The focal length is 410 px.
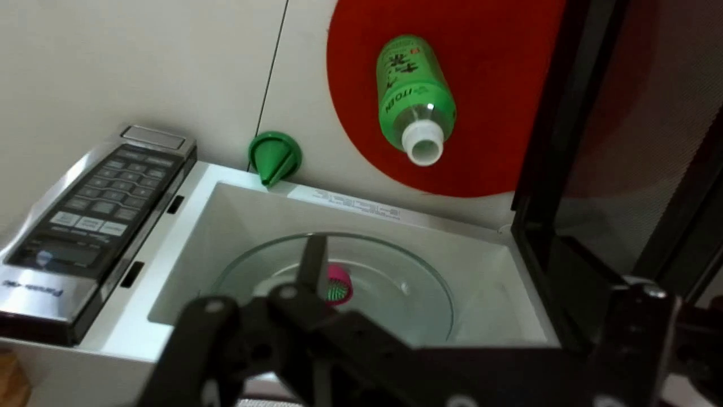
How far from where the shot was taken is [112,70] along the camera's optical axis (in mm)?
490

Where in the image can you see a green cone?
[275,156]

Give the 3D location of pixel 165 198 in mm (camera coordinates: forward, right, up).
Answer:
(445, -212, 7)

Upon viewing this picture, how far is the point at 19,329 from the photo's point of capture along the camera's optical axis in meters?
0.295

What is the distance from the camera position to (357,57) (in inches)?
18.58

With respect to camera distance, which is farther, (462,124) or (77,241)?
(462,124)

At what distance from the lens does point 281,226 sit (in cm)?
55.5

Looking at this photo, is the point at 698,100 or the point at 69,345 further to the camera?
the point at 698,100

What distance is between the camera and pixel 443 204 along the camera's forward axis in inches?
23.63

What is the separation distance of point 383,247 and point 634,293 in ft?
1.505

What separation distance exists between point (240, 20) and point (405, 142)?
26.1 cm

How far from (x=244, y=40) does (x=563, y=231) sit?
0.436m

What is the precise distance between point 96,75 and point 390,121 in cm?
38.1

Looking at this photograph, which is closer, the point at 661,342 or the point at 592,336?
the point at 661,342

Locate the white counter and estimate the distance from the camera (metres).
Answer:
[305, 73], 0.489 metres

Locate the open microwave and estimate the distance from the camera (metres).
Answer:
(479, 233), 0.589 metres

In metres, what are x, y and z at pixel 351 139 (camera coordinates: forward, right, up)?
(0.535, -0.015, 0.085)

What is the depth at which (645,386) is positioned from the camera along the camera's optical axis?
74 millimetres

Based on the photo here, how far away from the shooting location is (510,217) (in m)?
0.611

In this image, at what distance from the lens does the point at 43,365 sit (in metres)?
0.317
